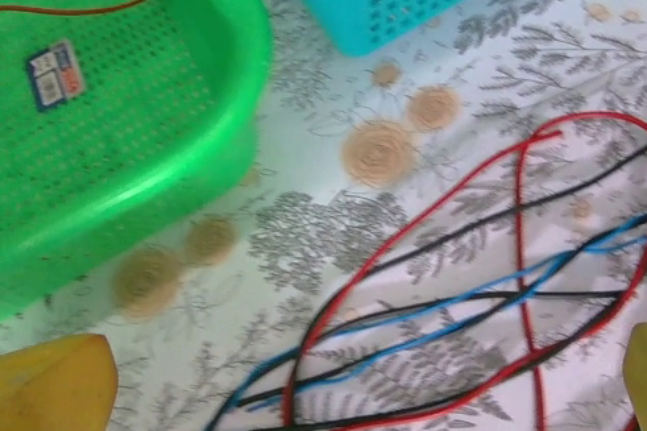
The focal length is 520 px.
Should someone behind the camera, looking the same way, grab the green basket at pixel x=50, y=191 with their left or right hand if they want to reach across their body?
[A] left [B] right
[B]
Where would you grab the small tag at pixel x=53, y=70, its left or right side, to pull it out toward the nearest side edge of the image?
[A] left [B] right
[A]
